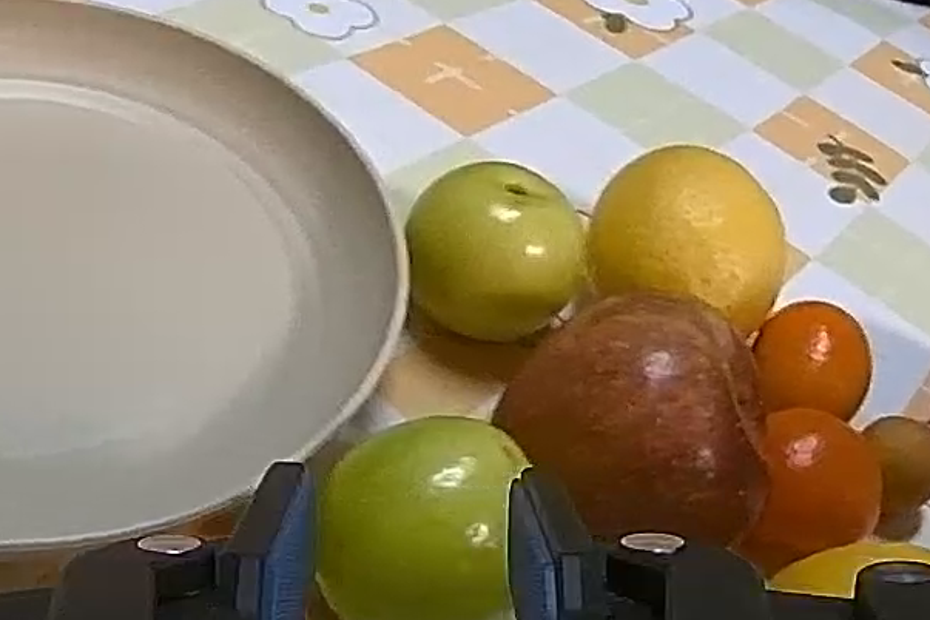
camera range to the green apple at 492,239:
11 in
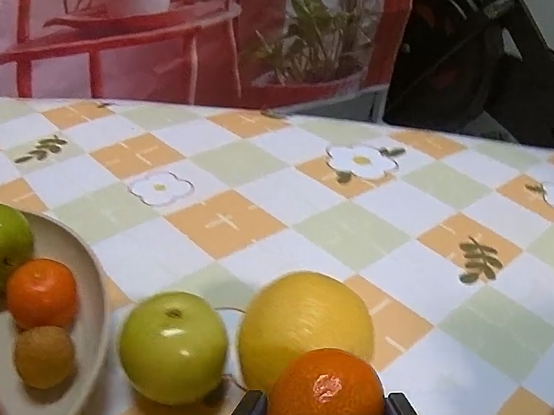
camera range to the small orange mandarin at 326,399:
5 in
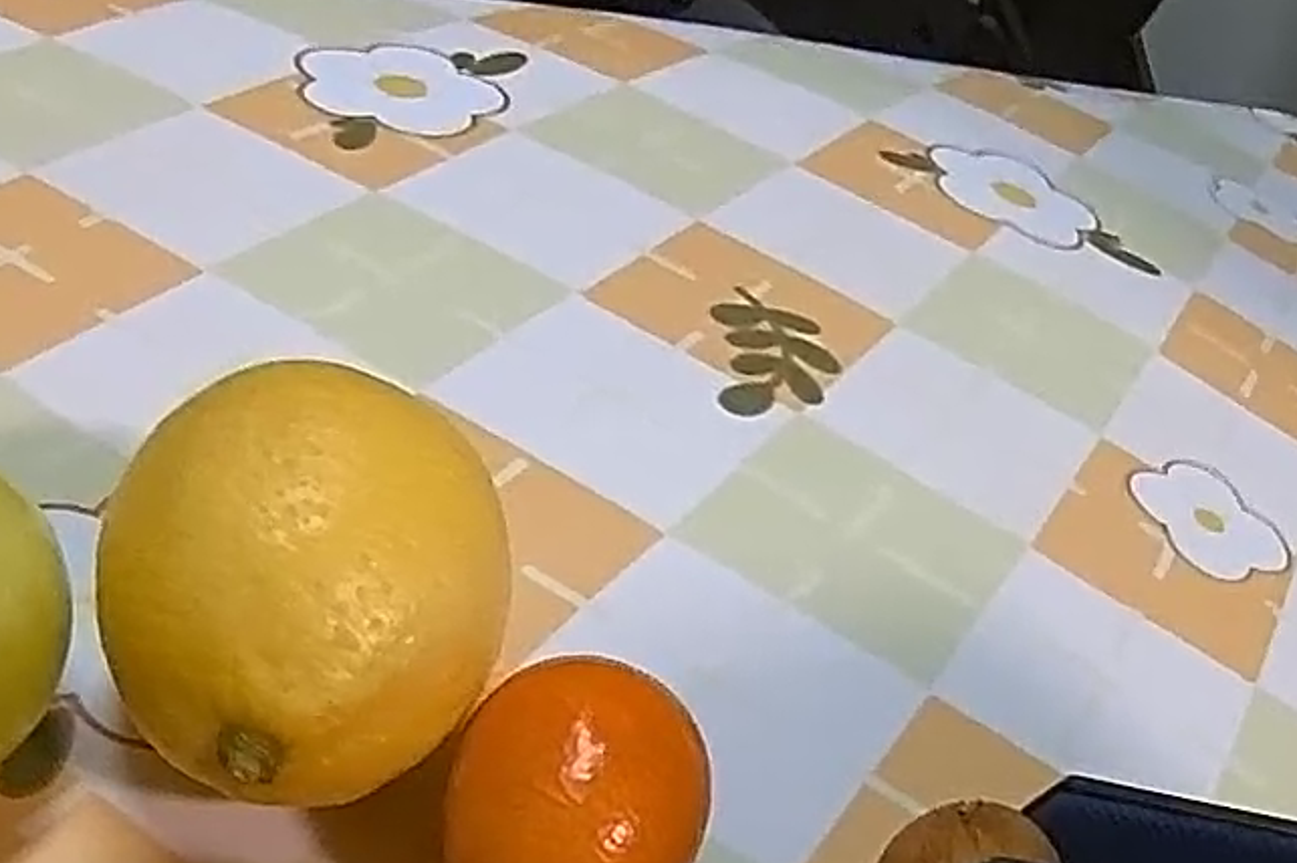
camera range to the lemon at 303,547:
7 in
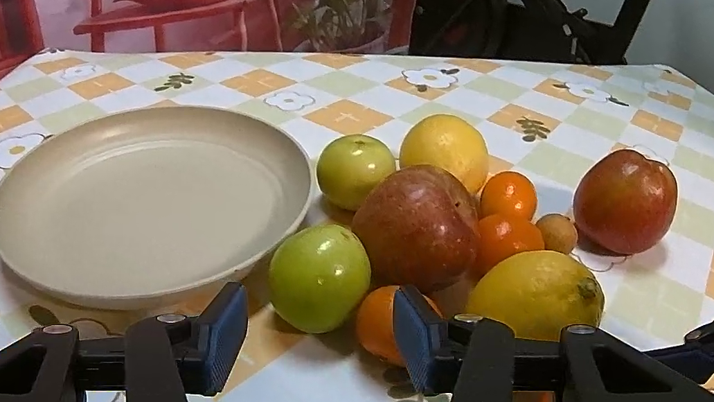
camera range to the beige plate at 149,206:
12 in
